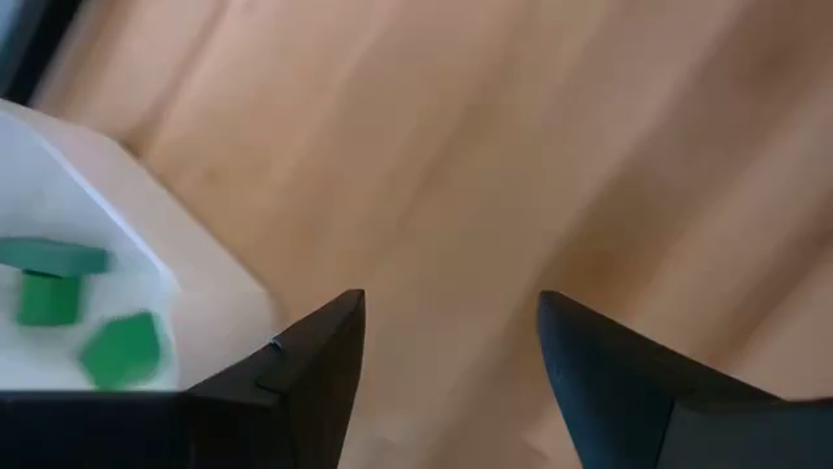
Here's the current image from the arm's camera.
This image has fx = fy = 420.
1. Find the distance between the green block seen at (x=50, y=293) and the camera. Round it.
Roughly 24 centimeters.
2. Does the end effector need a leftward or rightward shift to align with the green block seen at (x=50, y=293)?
Left.
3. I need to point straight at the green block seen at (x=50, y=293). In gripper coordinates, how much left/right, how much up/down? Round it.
23 centimeters left, 6 centimeters down.
